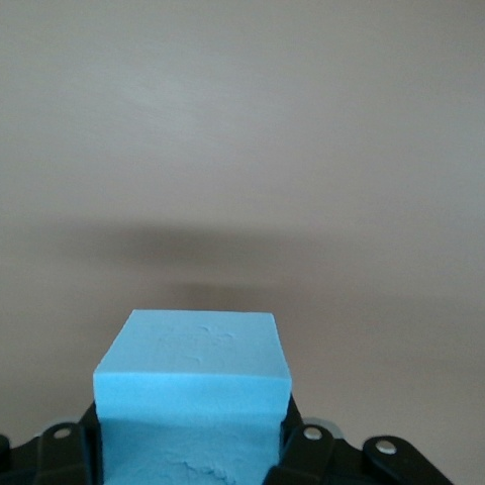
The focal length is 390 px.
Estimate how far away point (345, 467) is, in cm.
10.5
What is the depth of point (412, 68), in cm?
30.4
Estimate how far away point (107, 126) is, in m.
0.292
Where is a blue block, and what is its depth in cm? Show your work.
Location: (193, 384)
Edges: (95, 397), (289, 397)
Span in the image = 289 - 95 = 194 px
True span ≈ 5.9 cm
Distance = focal length × true span / span in the image = 390 × 5.9 / 194 = 11.9 cm
